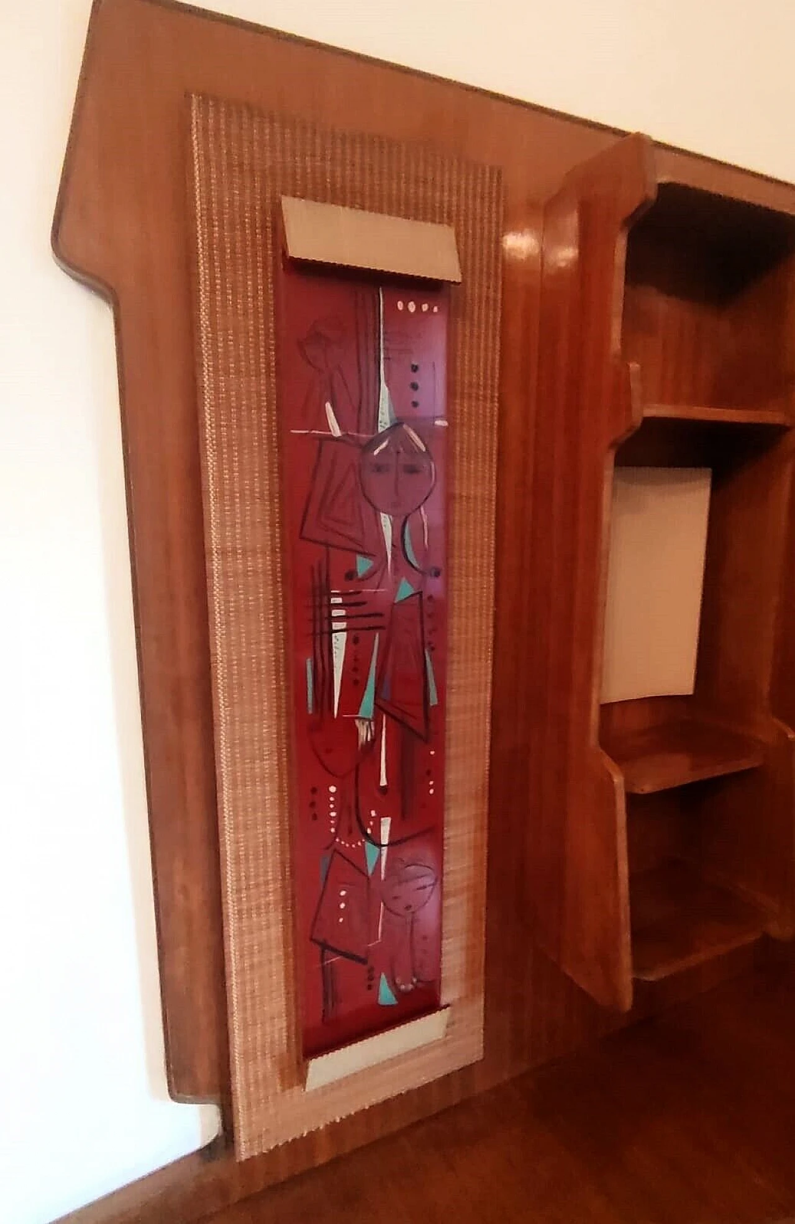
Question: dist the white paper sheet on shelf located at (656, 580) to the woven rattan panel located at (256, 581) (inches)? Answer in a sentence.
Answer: The distance from the white paper sheet on shelf located at (656, 580) to the woven rattan panel located at (256, 581) is 23 in.

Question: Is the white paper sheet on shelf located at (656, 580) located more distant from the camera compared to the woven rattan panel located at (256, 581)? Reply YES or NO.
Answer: YES.

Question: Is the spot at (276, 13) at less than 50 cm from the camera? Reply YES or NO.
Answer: NO.

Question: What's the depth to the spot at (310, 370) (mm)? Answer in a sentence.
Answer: The spot at (310, 370) appears at a camera distance of 979 mm.

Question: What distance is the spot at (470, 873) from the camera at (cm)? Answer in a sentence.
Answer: Measured from the camera, the spot at (470, 873) is 119 cm away.

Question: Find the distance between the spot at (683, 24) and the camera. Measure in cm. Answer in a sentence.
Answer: The spot at (683, 24) has a depth from the camera of 121 cm.

